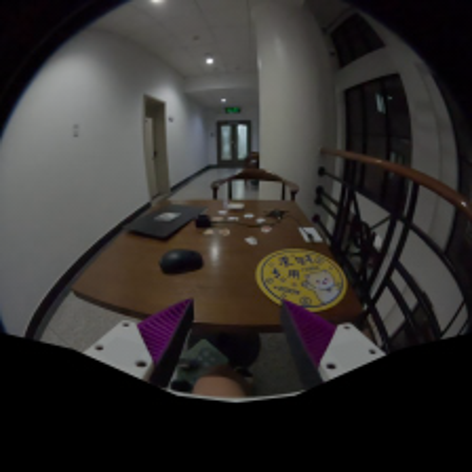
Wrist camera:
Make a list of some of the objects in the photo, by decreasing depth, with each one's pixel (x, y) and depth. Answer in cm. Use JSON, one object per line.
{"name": "wooden chair", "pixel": [249, 173], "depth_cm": 155.3}
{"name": "black laptop", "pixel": [161, 224], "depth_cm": 64.0}
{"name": "black power adapter", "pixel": [203, 220], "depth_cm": 62.9}
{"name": "black computer mouse", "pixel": [184, 260], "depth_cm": 42.8}
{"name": "yellow round fan", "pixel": [312, 281], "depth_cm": 38.5}

